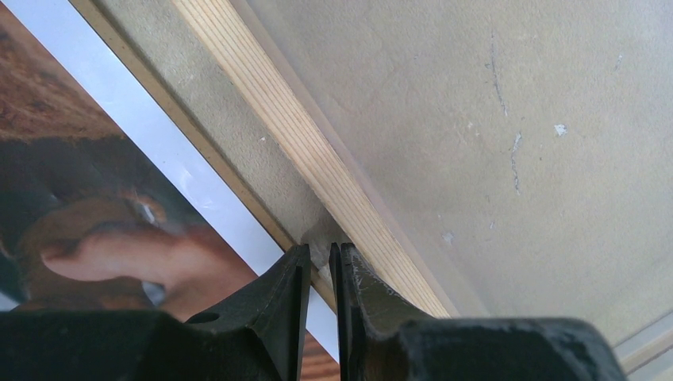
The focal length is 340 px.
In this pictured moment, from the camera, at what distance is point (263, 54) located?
114mm

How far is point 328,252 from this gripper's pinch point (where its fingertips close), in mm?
8

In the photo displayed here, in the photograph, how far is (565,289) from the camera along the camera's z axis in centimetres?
18.8

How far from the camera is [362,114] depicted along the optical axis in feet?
0.459

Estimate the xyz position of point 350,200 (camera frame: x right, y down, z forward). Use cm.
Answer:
(0.3, 0.2, 13.2)

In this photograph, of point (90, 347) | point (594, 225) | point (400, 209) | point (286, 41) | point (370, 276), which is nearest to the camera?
point (90, 347)

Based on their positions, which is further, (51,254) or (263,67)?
(51,254)

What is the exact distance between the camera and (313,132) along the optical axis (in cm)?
12.2

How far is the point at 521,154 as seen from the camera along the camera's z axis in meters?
0.157

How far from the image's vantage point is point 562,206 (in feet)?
0.559

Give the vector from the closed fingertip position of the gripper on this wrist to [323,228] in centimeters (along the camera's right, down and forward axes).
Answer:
(-0.1, -1.0, 0.4)

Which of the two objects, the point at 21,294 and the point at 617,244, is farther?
the point at 617,244

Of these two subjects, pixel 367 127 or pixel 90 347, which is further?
pixel 367 127

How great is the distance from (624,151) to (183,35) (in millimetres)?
205

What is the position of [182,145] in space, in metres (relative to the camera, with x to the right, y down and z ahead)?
(-0.061, -0.019, 0.130)

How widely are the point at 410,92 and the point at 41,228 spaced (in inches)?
6.14

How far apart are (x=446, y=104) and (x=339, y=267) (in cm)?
8.2

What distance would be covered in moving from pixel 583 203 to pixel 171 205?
19.5cm

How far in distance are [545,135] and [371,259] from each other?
10.0 centimetres

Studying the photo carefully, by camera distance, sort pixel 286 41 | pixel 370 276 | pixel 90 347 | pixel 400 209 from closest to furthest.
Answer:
pixel 90 347
pixel 370 276
pixel 286 41
pixel 400 209

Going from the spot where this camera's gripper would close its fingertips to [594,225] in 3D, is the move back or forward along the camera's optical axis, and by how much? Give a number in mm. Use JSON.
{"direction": "forward", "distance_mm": 29}

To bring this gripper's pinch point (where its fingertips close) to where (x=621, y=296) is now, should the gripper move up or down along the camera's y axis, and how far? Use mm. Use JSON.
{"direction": "down", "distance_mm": 35}

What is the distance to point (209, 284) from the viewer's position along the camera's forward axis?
0.150 meters

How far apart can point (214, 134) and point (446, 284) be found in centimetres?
13.1

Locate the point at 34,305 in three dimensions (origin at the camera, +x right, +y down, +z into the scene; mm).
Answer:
(-128, 47, 141)

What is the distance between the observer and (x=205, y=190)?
0.449 ft

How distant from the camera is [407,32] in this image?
13.3cm
